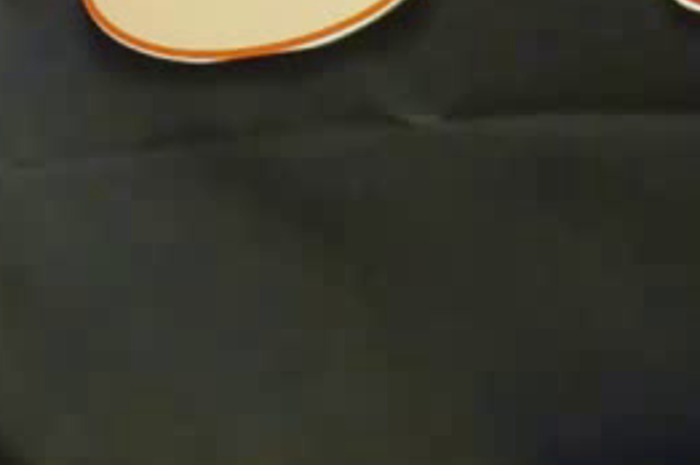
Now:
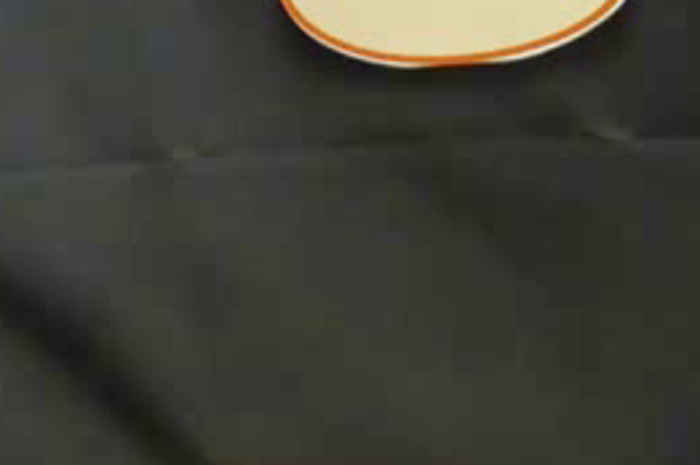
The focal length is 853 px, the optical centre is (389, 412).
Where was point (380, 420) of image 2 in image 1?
[200, 430]
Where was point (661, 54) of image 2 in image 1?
[471, 31]
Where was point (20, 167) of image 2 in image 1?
out of view
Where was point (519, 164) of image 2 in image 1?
[322, 157]
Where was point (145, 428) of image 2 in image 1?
out of view
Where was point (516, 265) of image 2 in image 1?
[325, 263]
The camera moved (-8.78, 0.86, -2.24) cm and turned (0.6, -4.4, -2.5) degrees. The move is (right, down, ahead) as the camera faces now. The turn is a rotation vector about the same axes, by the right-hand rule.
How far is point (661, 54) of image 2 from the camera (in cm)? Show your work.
In image 1: (471, 31)
Lens distortion: too large to triangulate
Estimated depth ≈ 53.4 cm
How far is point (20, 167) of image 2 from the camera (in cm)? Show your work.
In image 1: out of view, so can't triangulate
Estimated depth ≈ 60.8 cm
